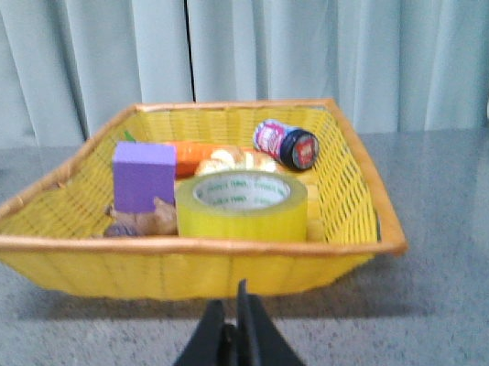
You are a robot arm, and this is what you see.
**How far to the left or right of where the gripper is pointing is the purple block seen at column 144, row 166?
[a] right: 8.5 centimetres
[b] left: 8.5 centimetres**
[b]

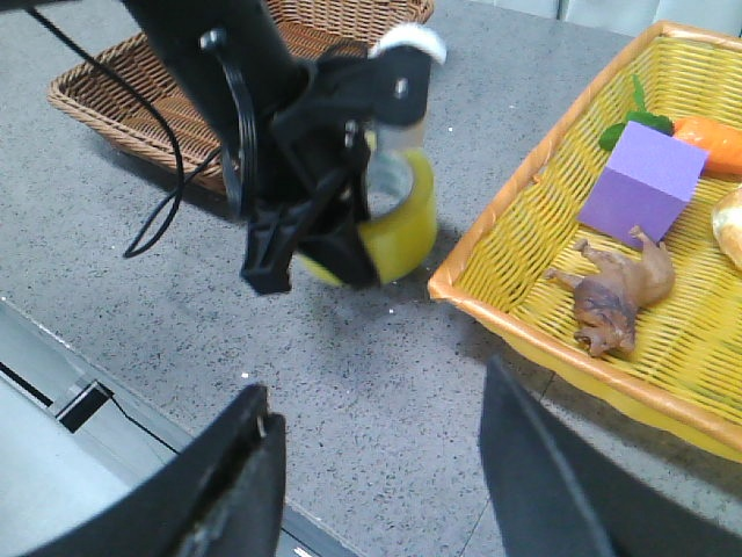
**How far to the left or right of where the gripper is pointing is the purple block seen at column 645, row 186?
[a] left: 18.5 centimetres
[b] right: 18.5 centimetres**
[b]

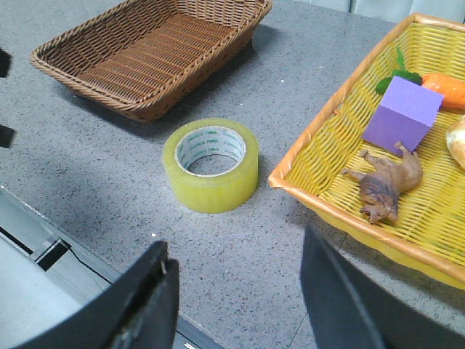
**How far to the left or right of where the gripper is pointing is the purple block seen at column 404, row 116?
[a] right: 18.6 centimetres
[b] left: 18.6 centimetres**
[a]

